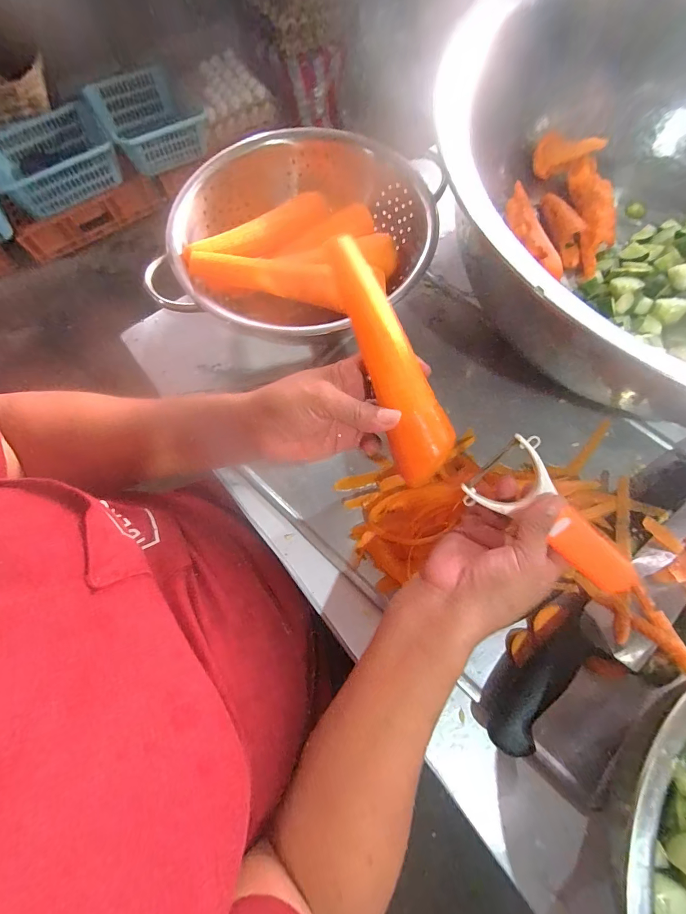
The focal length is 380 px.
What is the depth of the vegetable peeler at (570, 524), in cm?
28.3
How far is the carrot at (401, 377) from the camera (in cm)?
27.2
